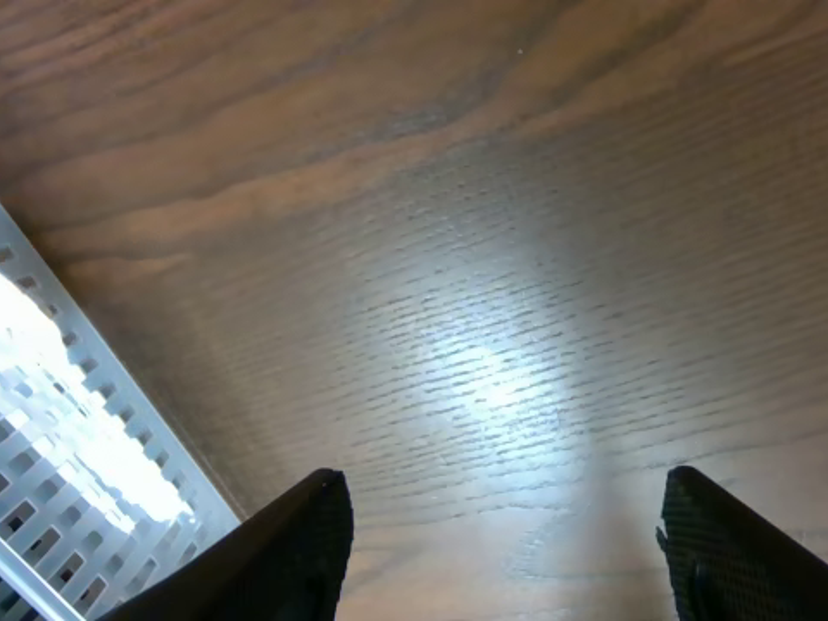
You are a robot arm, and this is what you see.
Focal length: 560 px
1. The gripper must shift which way to line up with the white basket at (x=90, y=508), left or right? Return JSON.
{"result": "left"}
2. How far forward is the white basket at (x=90, y=508), measured from the fingertips along where the gripper points, in millimetres? Return JSON.
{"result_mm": 95}
